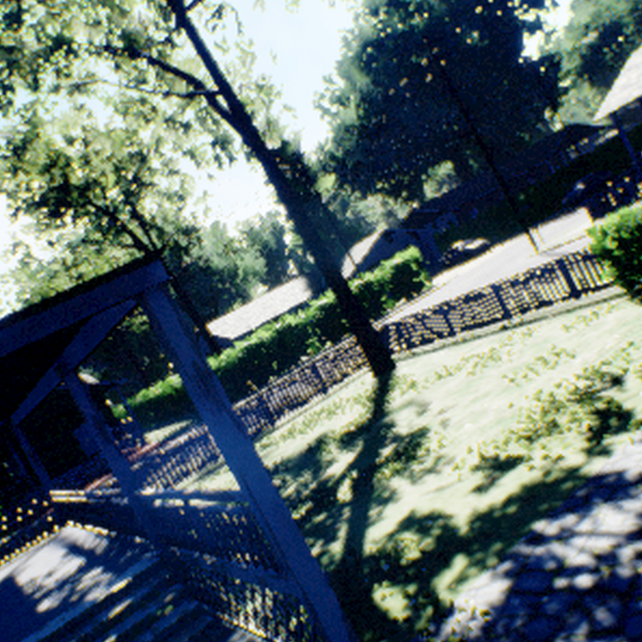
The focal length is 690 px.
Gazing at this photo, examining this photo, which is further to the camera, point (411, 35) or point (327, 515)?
point (411, 35)

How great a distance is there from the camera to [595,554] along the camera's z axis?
6745 millimetres

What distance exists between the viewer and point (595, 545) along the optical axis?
689cm

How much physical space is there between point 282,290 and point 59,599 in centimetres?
5528

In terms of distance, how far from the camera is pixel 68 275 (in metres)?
58.7

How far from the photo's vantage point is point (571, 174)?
60.4m

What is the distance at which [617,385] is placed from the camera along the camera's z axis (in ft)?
36.2

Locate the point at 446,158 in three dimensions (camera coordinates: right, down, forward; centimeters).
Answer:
(1409, -1852, 8144)

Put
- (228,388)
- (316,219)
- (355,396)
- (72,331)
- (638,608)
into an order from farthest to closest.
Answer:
1. (316,219)
2. (228,388)
3. (355,396)
4. (72,331)
5. (638,608)

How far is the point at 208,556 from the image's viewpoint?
8.74m

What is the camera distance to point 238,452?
6.25 m

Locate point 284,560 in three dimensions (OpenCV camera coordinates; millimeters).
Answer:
(-362, 2236, 6354)

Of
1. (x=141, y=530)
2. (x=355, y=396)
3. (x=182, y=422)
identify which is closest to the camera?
(x=141, y=530)

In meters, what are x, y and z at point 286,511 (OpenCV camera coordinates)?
(-0.34, 1.77, 6.35)

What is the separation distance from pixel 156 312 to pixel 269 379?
36576mm

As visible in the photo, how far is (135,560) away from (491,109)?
74.9 m

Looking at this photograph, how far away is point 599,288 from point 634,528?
480 inches

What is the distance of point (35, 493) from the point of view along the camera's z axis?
135ft

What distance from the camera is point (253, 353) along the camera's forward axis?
4260 centimetres

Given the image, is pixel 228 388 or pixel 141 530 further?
pixel 228 388

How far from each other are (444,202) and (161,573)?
226ft

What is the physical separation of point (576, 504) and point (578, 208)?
46.5 meters

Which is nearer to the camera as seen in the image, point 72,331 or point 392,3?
point 72,331
